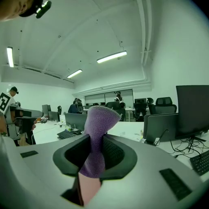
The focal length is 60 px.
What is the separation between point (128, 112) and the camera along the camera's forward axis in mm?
3147

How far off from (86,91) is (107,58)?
2561mm

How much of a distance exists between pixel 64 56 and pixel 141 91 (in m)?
4.266

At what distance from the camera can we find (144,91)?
118.01 inches

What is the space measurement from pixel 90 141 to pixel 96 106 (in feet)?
0.199

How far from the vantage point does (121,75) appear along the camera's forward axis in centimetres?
324.7

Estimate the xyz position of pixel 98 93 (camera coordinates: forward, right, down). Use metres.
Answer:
(4.308, -0.441, -0.797)

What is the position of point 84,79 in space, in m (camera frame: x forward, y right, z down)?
(4.391, -1.497, -1.946)

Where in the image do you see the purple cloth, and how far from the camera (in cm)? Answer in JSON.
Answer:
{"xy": [98, 131], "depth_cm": 9.5}

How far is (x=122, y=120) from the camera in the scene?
123.6 cm

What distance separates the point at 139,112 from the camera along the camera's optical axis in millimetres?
2430

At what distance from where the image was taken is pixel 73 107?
76.57 inches

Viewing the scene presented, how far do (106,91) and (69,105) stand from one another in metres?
2.960

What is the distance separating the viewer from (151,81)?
106.00 inches

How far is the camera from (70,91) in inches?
179.89

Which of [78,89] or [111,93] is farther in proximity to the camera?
[78,89]

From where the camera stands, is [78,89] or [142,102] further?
[78,89]

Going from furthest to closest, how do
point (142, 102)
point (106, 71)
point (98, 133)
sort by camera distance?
point (106, 71), point (142, 102), point (98, 133)
